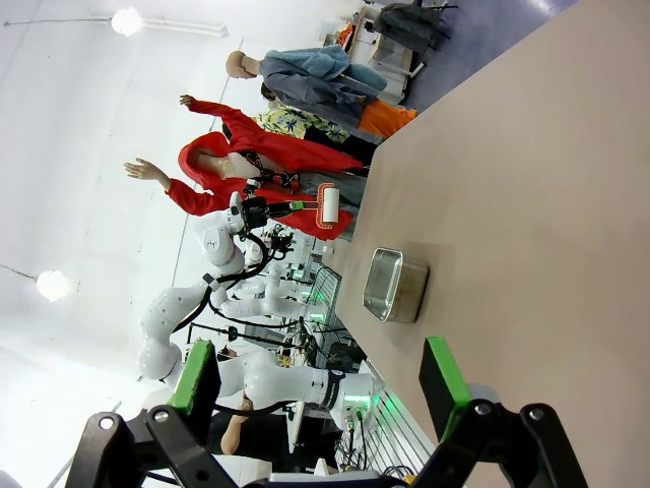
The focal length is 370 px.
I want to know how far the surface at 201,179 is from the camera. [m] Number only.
1.76
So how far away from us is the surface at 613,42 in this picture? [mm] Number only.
257
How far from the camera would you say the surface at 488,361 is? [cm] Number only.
40
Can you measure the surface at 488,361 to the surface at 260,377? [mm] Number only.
738
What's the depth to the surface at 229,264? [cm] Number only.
111
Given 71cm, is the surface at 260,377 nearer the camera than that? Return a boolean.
False
